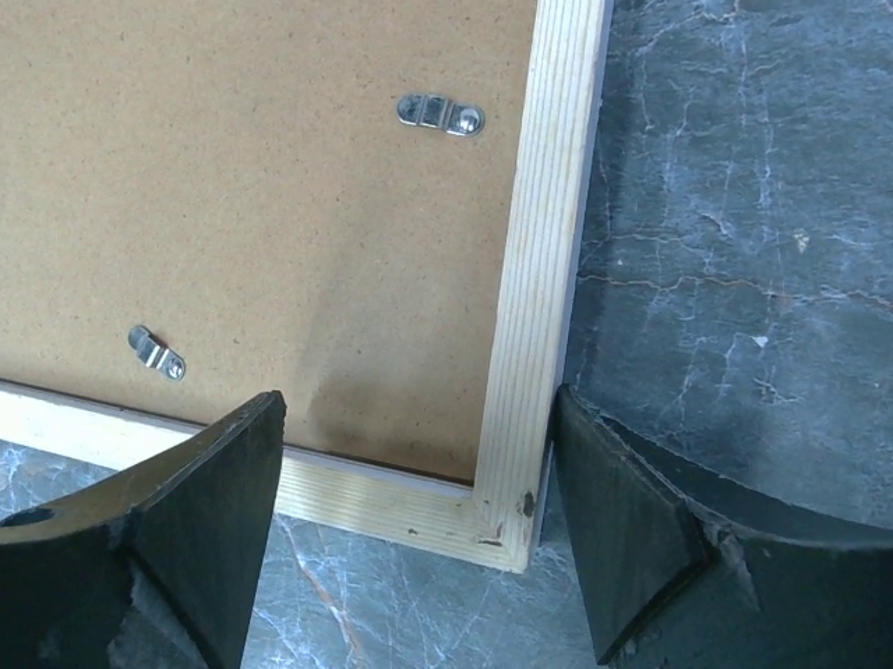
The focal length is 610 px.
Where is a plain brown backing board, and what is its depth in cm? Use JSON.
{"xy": [123, 163], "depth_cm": 19.0}
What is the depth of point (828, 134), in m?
0.14
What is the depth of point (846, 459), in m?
0.13
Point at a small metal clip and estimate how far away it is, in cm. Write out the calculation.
Location: (423, 110)
Endpoints: (398, 104), (483, 123)
Apparent span = sqrt((483 - 398)**2 + (123 - 104)**2) = 87 px
True span ~ 2.4 cm
Depth = focal length * true span / apparent span = 610 * 2.4 / 87 = 16.8 cm
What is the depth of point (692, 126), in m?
0.14
